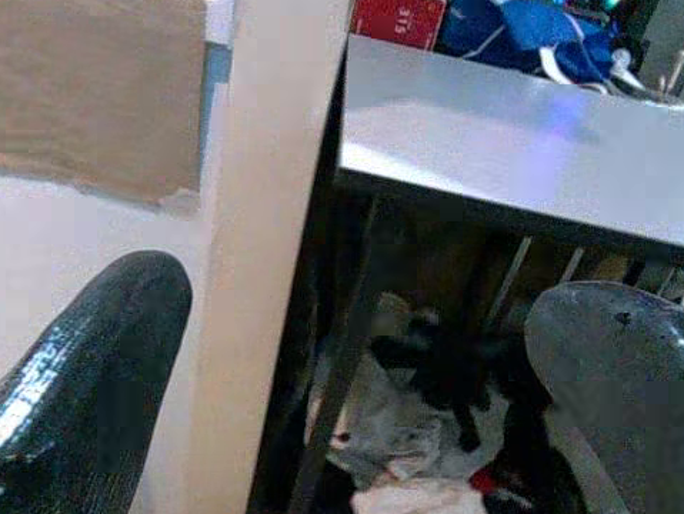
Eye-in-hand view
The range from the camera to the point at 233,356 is 67 cm.
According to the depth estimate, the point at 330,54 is 49 cm from the camera.
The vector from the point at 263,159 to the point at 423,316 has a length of 62 cm.
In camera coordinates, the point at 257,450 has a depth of 75 cm.
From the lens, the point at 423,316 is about 109 cm away.
